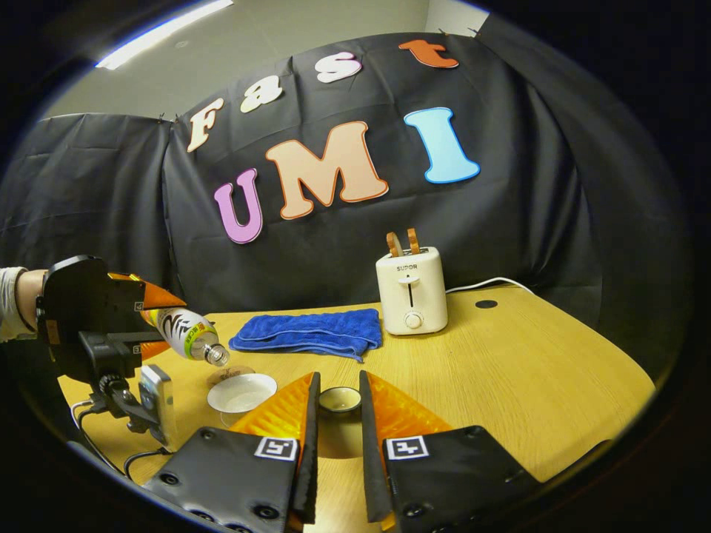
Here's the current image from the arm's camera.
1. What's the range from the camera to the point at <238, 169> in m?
0.950 m
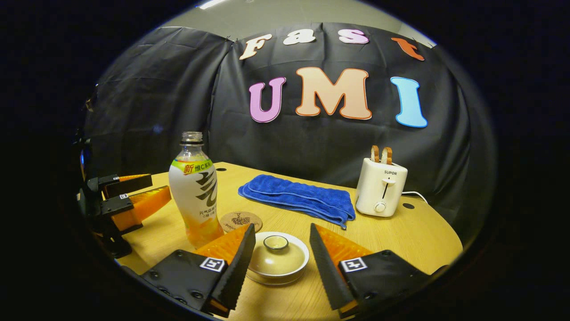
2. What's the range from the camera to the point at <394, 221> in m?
0.293 m
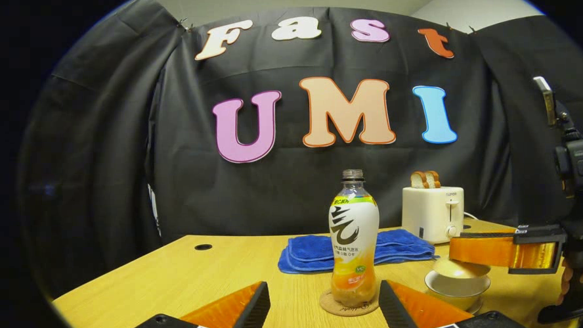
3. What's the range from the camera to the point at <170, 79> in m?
0.757 m
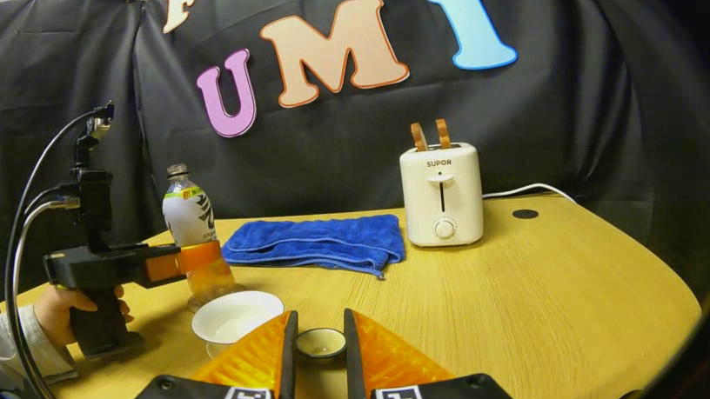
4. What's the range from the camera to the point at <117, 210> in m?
1.020 m
